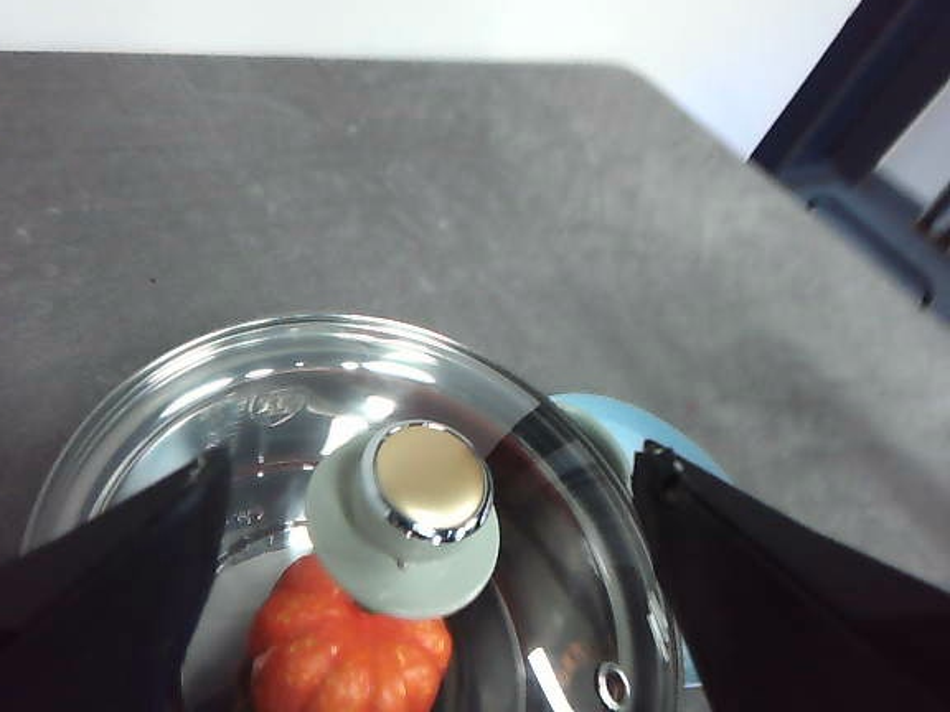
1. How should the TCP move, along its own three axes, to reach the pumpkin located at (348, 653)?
Left 3.2 centimeters, down 14.5 centimeters, forward 10.5 centimeters.
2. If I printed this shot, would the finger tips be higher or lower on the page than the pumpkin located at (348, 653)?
Higher.
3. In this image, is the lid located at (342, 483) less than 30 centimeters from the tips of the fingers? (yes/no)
Yes.
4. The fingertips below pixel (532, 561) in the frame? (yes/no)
No.
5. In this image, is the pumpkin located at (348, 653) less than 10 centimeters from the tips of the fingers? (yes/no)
No.
